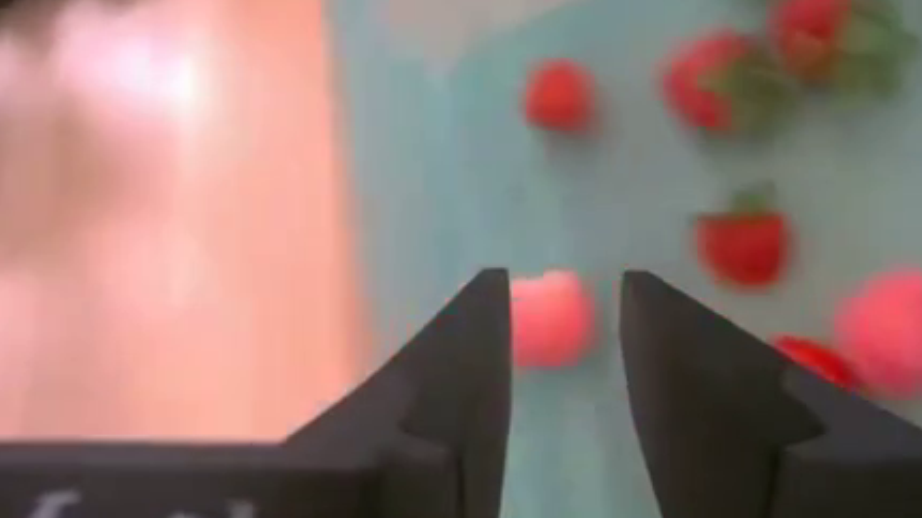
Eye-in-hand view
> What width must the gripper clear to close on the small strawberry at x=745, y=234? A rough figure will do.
27 mm.
